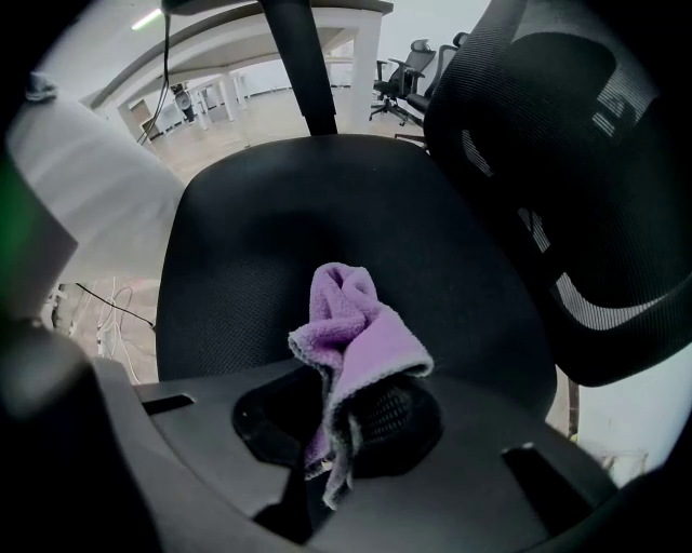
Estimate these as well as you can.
Could you check which is nearer to the camera, the chair seat at (x=324, y=205) or the purple cloth at (x=355, y=325)?
purple cloth
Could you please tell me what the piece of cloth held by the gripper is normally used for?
Wiping and cleaning surfaces
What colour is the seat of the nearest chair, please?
Black
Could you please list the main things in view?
Office chairs, a cloth, desks and cables
